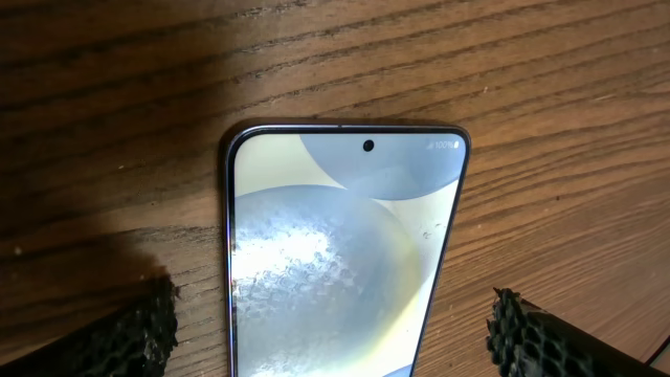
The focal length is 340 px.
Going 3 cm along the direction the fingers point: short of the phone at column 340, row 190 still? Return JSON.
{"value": false}
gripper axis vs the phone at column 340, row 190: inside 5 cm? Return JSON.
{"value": true}
